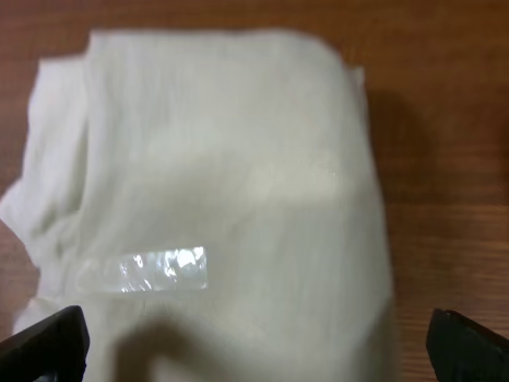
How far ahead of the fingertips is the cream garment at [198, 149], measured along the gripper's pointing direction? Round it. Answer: approximately 4 centimeters
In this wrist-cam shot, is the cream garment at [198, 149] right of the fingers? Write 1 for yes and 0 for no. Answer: 0
